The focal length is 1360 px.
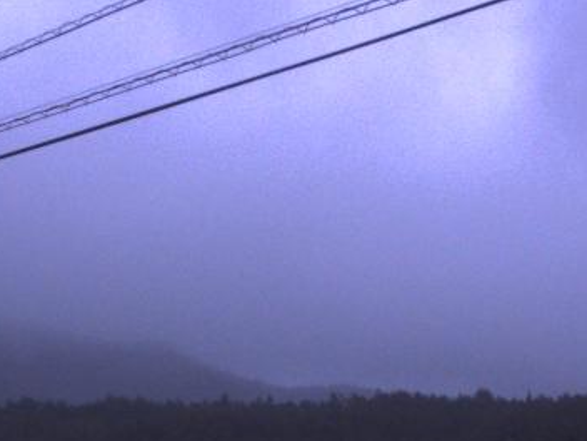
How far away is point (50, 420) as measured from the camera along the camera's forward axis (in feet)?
185

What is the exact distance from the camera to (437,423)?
1899 inches

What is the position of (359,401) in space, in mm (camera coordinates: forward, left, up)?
(53967, -2615, -7174)

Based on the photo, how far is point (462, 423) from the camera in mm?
46859

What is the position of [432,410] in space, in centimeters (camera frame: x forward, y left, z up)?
(5045, -517, -703)

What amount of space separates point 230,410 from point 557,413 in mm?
15004

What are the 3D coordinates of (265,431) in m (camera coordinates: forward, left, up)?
(48.99, 0.98, -7.57)

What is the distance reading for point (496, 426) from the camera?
147 feet

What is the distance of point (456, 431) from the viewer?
152ft

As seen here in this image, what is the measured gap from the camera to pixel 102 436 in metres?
53.3

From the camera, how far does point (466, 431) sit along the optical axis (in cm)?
4570

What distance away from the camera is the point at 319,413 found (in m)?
51.2

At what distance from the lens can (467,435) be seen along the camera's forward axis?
45.4 metres
